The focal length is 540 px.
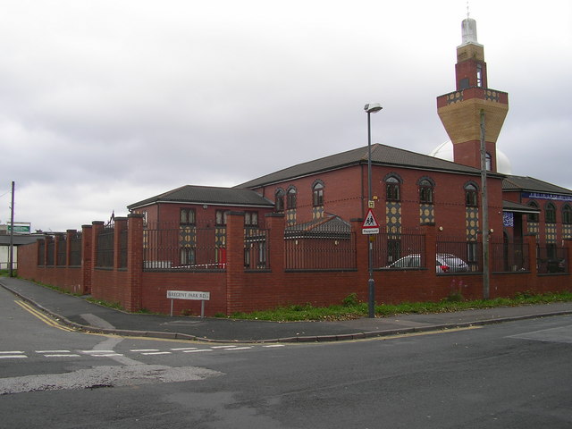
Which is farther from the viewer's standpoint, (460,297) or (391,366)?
(460,297)

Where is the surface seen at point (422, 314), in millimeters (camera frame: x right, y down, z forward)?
(4628, 3383, 18219)

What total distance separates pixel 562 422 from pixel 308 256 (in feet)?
40.5

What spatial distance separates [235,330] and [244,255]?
3237 millimetres

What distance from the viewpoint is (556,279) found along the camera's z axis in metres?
26.5

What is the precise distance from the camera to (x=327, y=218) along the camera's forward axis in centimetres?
3180

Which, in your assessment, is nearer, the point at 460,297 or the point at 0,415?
the point at 0,415

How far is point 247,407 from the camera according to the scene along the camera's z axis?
257 inches

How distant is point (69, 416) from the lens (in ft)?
19.8

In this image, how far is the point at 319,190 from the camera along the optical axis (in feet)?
113

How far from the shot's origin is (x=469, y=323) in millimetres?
15836

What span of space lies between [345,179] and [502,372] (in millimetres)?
23941

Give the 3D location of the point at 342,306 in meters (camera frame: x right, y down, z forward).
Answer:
(1.94, 3.13, 18.31)

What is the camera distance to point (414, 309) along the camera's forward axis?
18578mm

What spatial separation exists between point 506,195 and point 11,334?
40818 millimetres

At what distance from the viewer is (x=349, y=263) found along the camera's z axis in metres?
18.9

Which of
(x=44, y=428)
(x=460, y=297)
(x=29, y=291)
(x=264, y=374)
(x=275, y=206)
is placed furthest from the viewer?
(x=275, y=206)

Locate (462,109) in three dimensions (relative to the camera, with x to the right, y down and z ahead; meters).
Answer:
(13.39, -7.97, 40.72)

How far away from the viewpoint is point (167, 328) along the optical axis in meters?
14.3

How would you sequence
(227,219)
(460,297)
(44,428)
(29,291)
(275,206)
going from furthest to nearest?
(275,206) > (29,291) > (460,297) > (227,219) > (44,428)

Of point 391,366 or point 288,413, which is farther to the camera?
point 391,366

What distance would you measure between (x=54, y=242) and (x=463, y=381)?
102ft

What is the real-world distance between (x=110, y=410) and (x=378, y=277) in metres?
14.3
